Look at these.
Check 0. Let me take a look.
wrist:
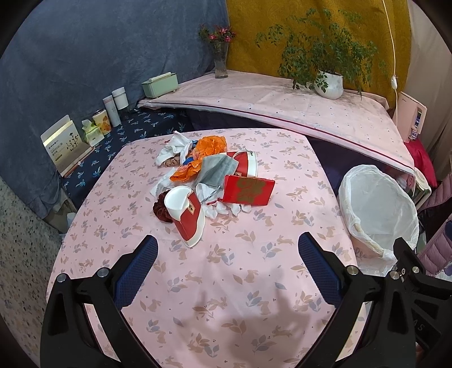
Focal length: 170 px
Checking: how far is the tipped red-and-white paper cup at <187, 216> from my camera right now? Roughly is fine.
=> 266 mm
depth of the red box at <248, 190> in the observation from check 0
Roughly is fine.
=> 312 mm
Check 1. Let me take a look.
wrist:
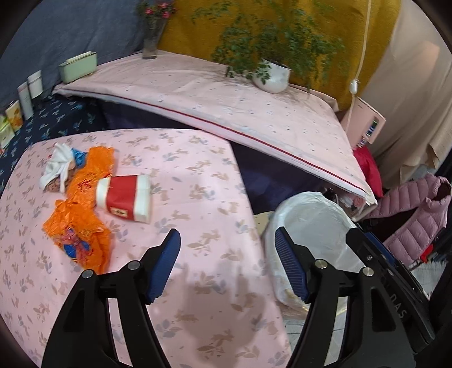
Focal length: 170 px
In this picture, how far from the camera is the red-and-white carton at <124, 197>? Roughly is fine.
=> 226 mm
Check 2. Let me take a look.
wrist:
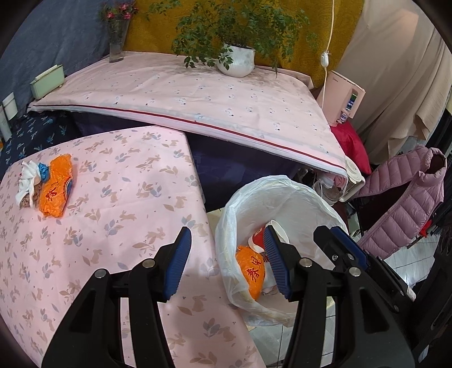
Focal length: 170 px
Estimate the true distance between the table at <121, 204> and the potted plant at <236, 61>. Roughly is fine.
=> 632 mm
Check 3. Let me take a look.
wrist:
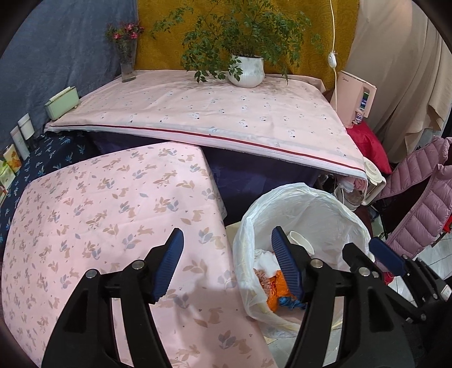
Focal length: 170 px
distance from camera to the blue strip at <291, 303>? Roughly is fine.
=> 299 mm
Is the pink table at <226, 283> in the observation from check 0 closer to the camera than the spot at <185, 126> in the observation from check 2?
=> Yes
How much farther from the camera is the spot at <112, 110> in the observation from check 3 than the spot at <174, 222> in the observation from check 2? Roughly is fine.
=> 224 mm
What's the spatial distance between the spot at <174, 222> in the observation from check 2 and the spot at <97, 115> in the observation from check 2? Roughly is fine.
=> 421 mm
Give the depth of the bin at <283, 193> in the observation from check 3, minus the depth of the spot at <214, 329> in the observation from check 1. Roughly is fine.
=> 118 mm
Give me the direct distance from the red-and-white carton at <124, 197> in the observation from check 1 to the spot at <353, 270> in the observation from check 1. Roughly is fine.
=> 463 mm
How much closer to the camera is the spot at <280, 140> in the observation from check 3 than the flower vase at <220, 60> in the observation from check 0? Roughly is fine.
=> 636 mm
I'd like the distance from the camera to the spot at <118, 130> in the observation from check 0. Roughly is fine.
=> 774 mm
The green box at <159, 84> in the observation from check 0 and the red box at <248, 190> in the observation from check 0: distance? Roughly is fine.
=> 864 mm
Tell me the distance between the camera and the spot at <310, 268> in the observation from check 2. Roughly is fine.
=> 71 mm
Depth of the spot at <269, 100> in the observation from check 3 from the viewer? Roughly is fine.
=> 556 mm
